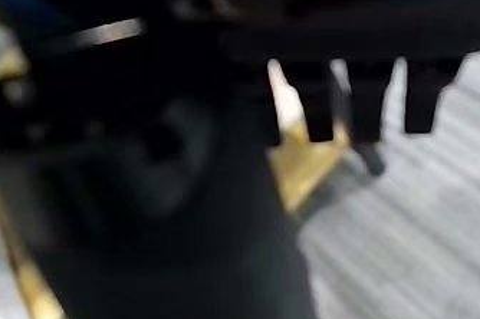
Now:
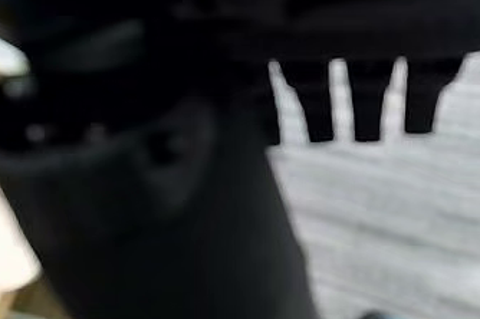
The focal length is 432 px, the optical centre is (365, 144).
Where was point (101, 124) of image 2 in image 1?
on the gripper
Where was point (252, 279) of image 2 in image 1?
on the gripper
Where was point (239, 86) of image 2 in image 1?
on the gripper
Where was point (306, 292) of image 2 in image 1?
on the gripper
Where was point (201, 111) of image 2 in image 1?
on the gripper
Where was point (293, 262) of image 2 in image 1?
on the gripper
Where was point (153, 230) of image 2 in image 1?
on the gripper
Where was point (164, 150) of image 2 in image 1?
on the gripper
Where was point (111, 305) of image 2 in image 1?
on the gripper
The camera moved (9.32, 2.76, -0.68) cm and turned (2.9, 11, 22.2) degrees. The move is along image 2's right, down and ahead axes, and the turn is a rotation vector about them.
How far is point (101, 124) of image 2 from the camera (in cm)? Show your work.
In image 1: it moves with the camera, so can't triangulate
Estimated depth ≈ 6.6 cm
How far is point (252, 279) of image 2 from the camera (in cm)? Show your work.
In image 1: it moves with the camera, so can't triangulate
Estimated depth ≈ 8.2 cm
